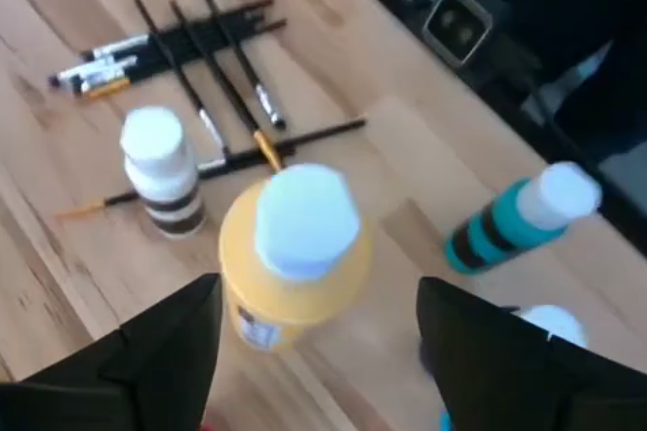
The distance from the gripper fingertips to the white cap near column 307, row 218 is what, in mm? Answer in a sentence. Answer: The separation between the fingertips and the white cap near column 307, row 218 measures 22 mm.
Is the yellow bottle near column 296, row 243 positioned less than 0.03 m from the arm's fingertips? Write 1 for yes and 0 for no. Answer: 1
